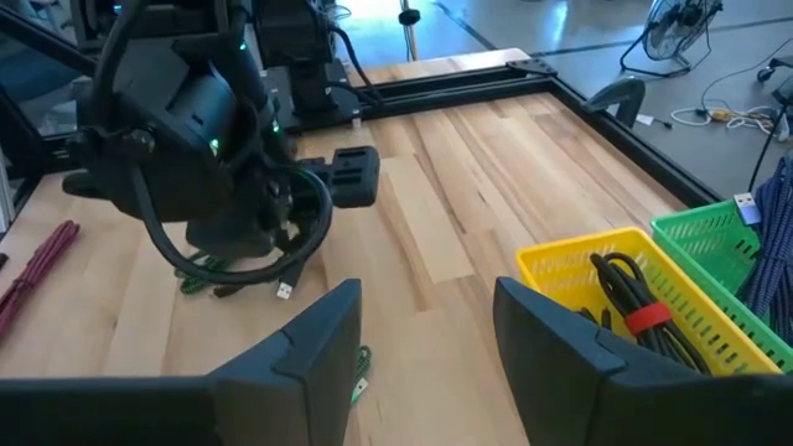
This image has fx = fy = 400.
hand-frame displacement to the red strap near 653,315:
17.3 cm right, 10.3 cm down, 14.6 cm forward.
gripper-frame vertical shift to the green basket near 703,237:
7.9 cm down.
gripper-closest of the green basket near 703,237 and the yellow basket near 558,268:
The yellow basket.
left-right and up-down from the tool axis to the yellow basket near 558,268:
12.4 cm right, 9.2 cm down.
